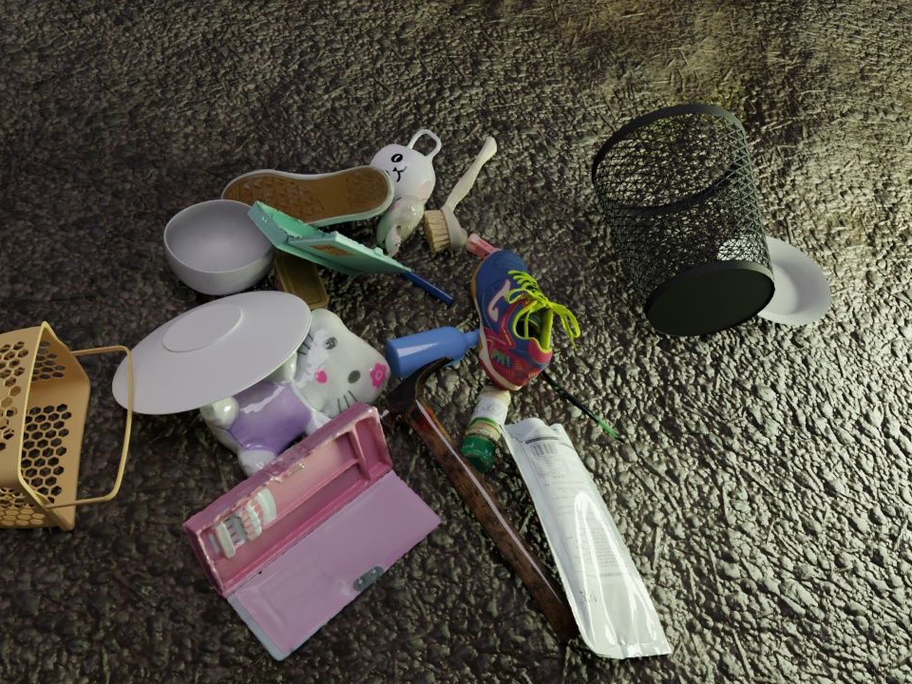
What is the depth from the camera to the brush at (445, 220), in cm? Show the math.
Edge pixels: (490, 136), (452, 252)
Actual span parallel to the image plane ≈ 17.5 cm
Span in pixels = √((490 − 452)² + (252 − 136)²) = 122 px
Focal length ≈ 870 px
Distance = focal length × actual span ÷ span in pixels = 870 × 17.5 ÷ 122 = 124.8 cm
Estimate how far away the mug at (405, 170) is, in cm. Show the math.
Edge pixels: (424, 129), (424, 202)
Actual span parallel to the image plane ≈ 10.2 cm
Span in pixels = 202 − 129 = 73 px
Distance = focal length × actual span ÷ span in pixels = 870 × 10.2 ÷ 73 = 121.6 cm
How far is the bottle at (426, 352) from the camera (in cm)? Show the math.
Edge pixels: (387, 361), (479, 335)
Actual span parallel to the image plane ≈ 11.7 cm
Span in pixels = √((479 − 387)² + (361 − 335)²) = 96 px
Distance = focal length × actual span ÷ span in pixels = 870 × 11.7 ÷ 96 = 106.0 cm
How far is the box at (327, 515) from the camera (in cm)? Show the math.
Edge pixels: (212, 584), (391, 458)
Actual span parallel to the image plane ≈ 22.7 cm
Span in pixels = √((391 − 212)² + (584 − 458)²) = 219 px
Distance = focal length × actual span ÷ span in pixels = 870 × 22.7 ÷ 219 = 90.2 cm
